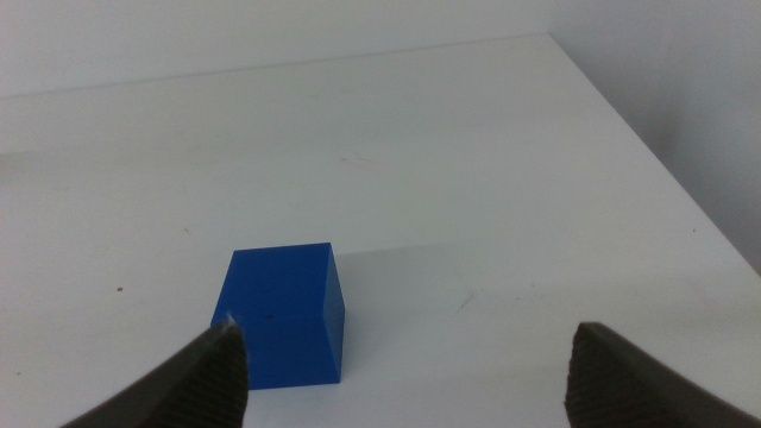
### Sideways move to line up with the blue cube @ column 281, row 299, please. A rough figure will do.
left by 5 cm

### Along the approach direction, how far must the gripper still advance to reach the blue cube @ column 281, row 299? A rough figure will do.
roughly 12 cm

